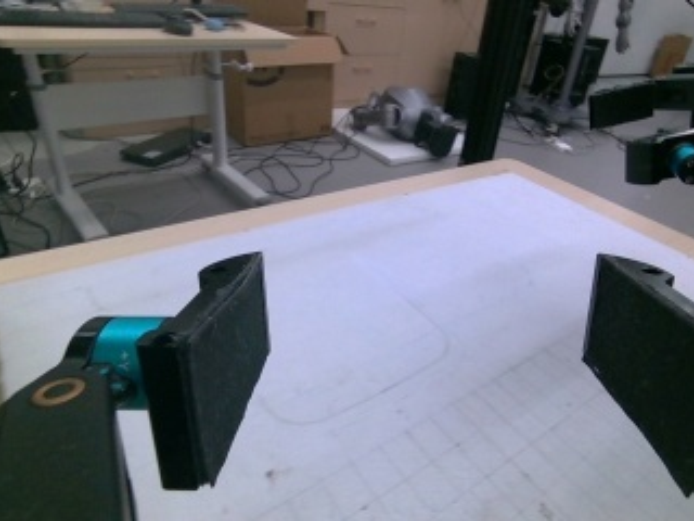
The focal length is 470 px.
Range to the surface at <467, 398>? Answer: Depth: 1.0ft.
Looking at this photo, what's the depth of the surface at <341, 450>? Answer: It's 0.9ft away.
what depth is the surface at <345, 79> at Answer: Maybe 9.4ft.
